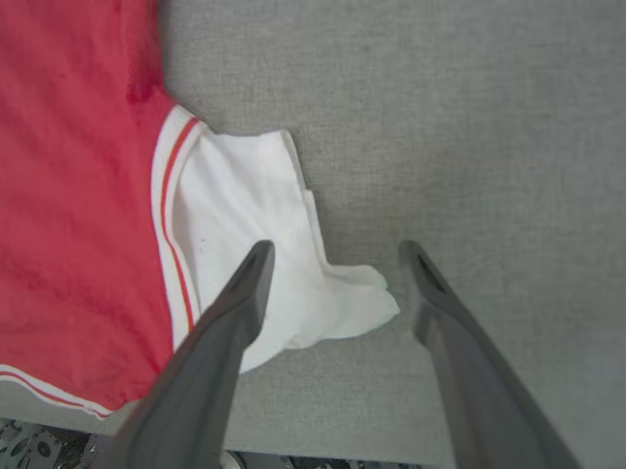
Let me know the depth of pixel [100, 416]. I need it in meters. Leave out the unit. 0.210
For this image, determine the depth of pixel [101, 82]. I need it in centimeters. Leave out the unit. 18.2
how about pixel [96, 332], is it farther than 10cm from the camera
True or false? true
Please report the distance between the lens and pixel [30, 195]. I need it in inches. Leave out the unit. 7.8
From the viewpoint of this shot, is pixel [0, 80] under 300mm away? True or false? true
